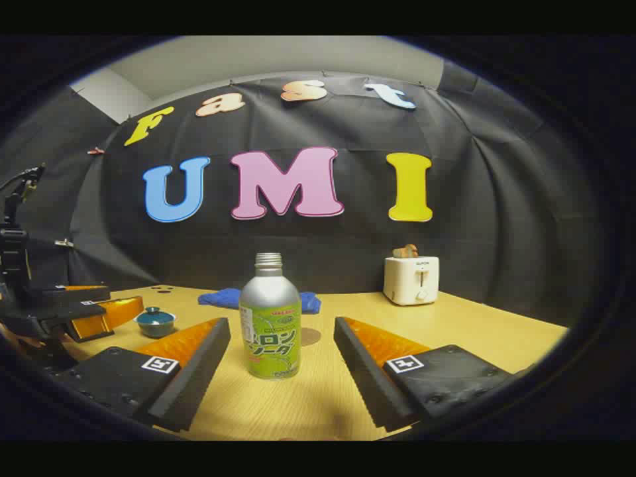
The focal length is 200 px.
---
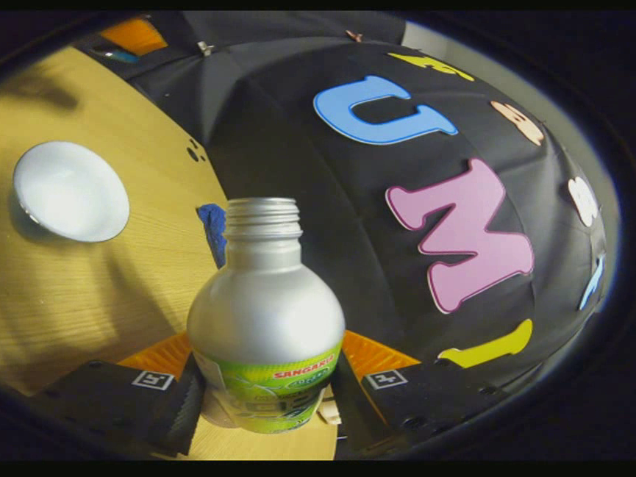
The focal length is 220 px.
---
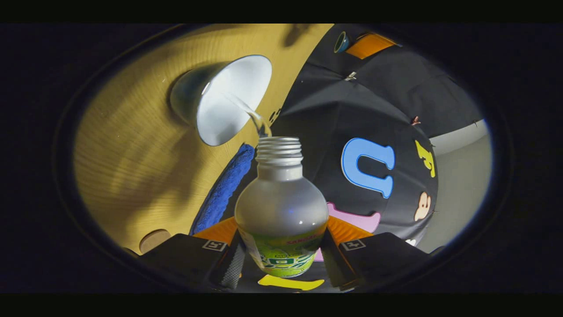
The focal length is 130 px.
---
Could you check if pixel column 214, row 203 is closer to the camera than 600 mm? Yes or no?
Yes.
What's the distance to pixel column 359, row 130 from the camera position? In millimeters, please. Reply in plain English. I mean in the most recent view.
Judging by eye, pixel column 359, row 130 is 506 mm from the camera.
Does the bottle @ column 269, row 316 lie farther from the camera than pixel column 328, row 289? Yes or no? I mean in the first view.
No.
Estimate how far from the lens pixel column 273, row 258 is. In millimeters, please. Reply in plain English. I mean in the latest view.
Judging by eye, pixel column 273, row 258 is 82 mm from the camera.
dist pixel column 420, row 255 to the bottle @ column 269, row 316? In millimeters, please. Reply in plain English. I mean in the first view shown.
The 3D distance between pixel column 420, row 255 and the bottle @ column 269, row 316 comes to 659 mm.
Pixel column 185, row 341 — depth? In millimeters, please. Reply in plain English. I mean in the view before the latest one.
From where the picture was taken, pixel column 185, row 341 is about 97 mm away.
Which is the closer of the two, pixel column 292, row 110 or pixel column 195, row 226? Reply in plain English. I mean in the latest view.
Of pixel column 292, row 110 and pixel column 195, row 226, the lower depth value goes to pixel column 195, row 226.
